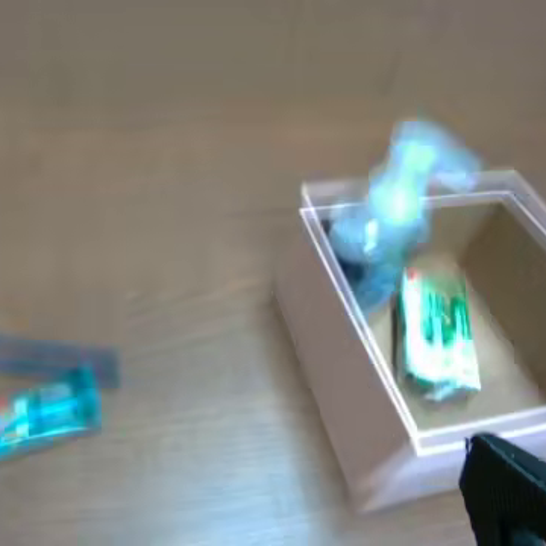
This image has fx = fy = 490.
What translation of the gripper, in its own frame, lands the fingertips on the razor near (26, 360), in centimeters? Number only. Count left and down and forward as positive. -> 14.6, 14.3, 22.4
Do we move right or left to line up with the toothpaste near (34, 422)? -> left
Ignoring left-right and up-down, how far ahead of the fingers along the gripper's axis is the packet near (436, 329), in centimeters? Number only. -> 25.3
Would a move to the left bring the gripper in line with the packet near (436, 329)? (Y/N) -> N
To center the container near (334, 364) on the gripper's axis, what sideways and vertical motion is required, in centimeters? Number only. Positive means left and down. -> -7.2, 12.5
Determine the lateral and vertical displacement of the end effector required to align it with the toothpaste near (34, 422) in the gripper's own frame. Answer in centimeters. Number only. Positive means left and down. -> 12.9, 16.3
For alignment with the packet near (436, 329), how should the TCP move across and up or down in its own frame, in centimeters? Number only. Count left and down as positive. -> -16.3, 13.4
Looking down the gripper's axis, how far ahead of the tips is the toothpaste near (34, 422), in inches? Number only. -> 7.2
